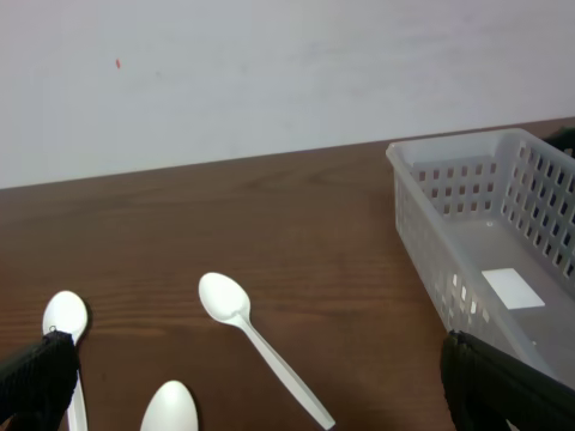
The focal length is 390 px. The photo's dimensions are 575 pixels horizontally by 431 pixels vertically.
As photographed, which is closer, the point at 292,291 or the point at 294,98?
the point at 292,291

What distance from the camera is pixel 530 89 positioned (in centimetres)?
57.1

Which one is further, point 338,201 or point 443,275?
point 338,201

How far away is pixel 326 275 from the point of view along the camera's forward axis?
358 mm

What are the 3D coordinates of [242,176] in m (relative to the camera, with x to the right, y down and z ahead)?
(-0.065, -0.055, 0.549)

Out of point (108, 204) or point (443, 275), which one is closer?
point (443, 275)

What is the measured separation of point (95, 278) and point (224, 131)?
28.5cm

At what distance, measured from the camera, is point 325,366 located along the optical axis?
0.28 metres

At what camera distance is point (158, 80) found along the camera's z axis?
0.52 m

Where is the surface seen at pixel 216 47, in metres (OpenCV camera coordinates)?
(-0.095, -0.222, 0.505)

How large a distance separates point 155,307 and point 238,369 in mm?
108

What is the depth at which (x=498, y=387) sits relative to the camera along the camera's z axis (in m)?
0.08

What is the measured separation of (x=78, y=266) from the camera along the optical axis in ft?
1.31

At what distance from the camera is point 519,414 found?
0.235ft

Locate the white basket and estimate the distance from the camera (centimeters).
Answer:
(514, 263), 35.5 centimeters

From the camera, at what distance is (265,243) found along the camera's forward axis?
0.41 metres

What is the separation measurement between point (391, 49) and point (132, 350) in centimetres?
47.5

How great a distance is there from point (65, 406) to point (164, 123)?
20.44 inches
